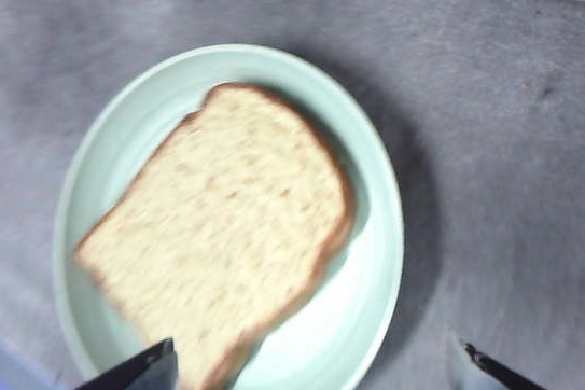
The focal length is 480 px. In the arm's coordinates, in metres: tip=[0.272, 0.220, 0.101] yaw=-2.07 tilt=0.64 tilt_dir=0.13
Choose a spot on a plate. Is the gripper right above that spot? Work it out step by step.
Plate: pixel (311, 360)
Going straight down, the gripper lands at: (399, 340)
Offset right in the image ≈ -0.043 m
Offset up in the image ≈ -0.010 m
Image right, in the arm's axes = (cos(yaw), sin(yaw)) = (cos(-2.07), sin(-2.07)) = (-0.479, -0.878)
Image up, in the arm's axes = (-sin(yaw), cos(yaw)) = (0.878, -0.479)
Move = offset right × image right + offset up × image up = -0.043 × (-0.479, -0.878) + (-0.010) × (0.878, -0.479) = (0.012, 0.043) m
Target = tip + move = (0.272, 0.220) + (0.012, 0.043) = (0.284, 0.263) m
Distance to move = √(0.012² + 0.043²) = 0.045 m
Lined up (within 0.02 m)? 0.045 ≥ 0.02, so no
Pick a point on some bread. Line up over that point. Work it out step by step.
Bread: pixel (218, 241)
Going straight down, the gripper lands at: (399, 340)
Offset right in the image ≈ -0.086 m
Offset up in the image ≈ 0.047 m
Image right, in the arm's axes = (cos(yaw), sin(yaw)) = (cos(-2.07), sin(-2.07)) = (-0.479, -0.878)
Image up, in the arm's axes = (-sin(yaw), cos(yaw)) = (0.878, -0.479)
Move = offset right × image right + offset up × image up = -0.086 × (-0.479, -0.878) + 0.047 × (0.878, -0.479) = (0.082, 0.053) m
Target = tip + move = (0.272, 0.220) + (0.082, 0.053) = (0.354, 0.273) m
Distance to move = √(0.082² + 0.053²) = 0.098 m
Lined up to begin with (within 0.02 m)? 0.098 ≥ 0.02, so no
